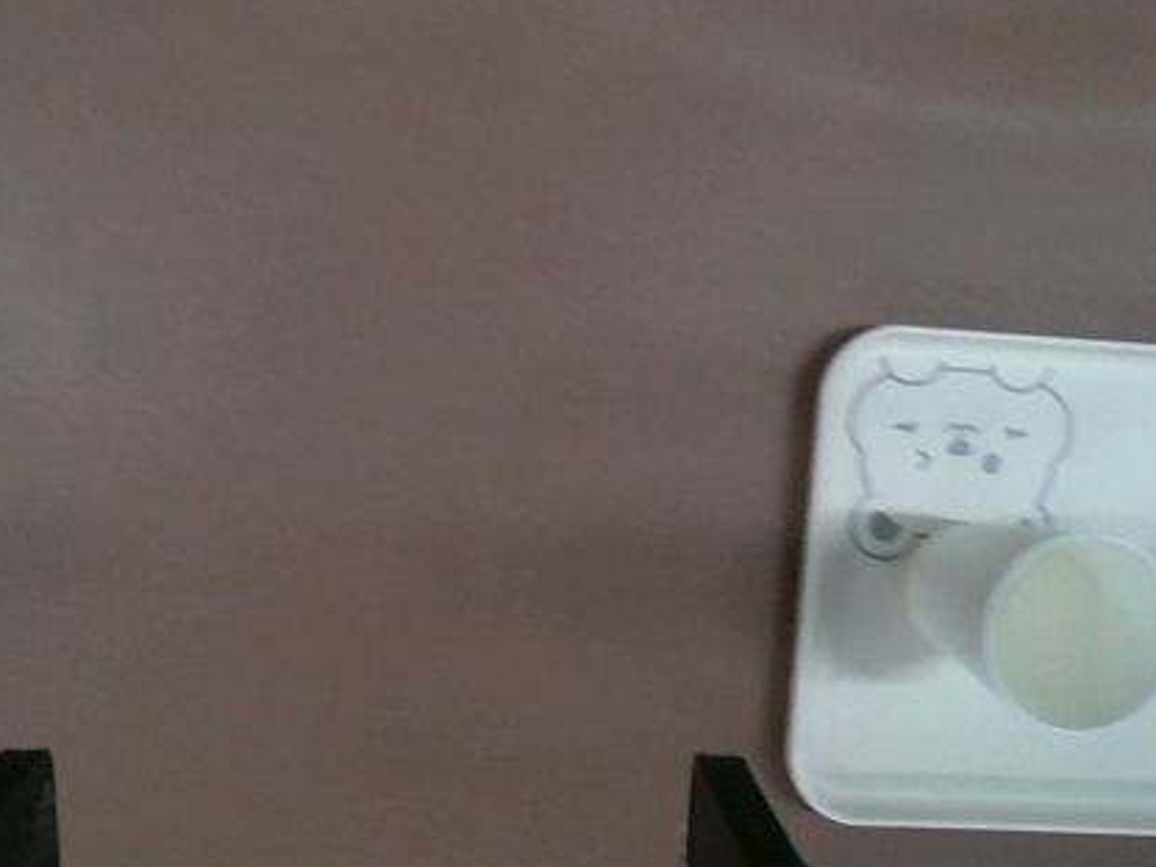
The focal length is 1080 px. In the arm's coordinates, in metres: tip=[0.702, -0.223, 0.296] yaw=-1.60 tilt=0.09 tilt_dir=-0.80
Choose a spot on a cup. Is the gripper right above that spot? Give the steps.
Cup: at (1082, 662)
Where the gripper would land: (373, 531)
Offset right in the image ≈ 0.269 m
Offset up in the image ≈ -0.046 m
Image right, in the arm's axes = (cos(yaw), sin(yaw)) = (cos(-1.60), sin(-1.60)) = (-0.029, -1.000)
Image up, in the arm's axes = (-sin(yaw), cos(yaw)) = (1.000, -0.029)
Move = offset right × image right + offset up × image up = 0.269 × (-0.029, -1.000) + (-0.046) × (1.000, -0.029) = (-0.054, -0.268) m
Target = tip + move = (0.702, -0.223) + (-0.054, -0.268) = (0.648, -0.491) m
Length of the move = √((-0.054)² + (-0.268)²) = 0.273 m
Lined up (within 0.02 m)? 0.273 ≥ 0.02, so no
